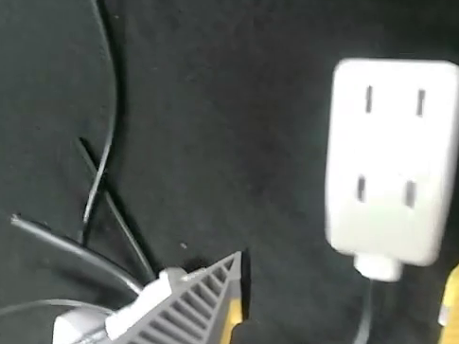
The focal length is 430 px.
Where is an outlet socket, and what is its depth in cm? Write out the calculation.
Position in the image: (396, 159)
Edge pixels: (383, 281), (401, 60)
Apparent size = √((401 − 383)² + (281 − 60)²) = 222 px
Actual size ≈ 5.9 cm
Distance = focal length × actual size ÷ apparent size = 430 × 5.9 ÷ 222 = 11.4 cm
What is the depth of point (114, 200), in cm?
20.2
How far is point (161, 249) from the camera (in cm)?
19.1
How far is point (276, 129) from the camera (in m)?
0.153
